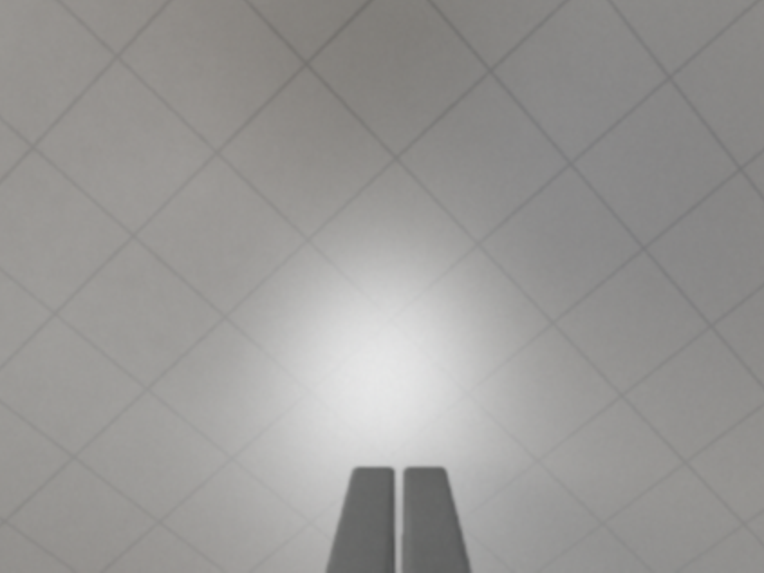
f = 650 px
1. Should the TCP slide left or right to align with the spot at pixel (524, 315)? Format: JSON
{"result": "right"}
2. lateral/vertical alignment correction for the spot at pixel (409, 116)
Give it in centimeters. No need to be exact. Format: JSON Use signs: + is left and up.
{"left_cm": 0, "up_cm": 6}
